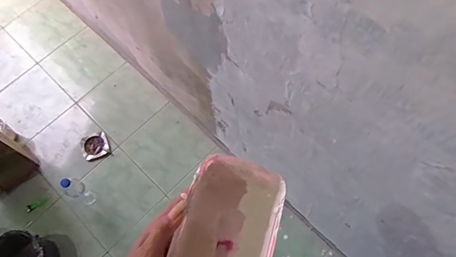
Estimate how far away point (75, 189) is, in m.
1.346
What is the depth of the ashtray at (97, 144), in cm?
156.3
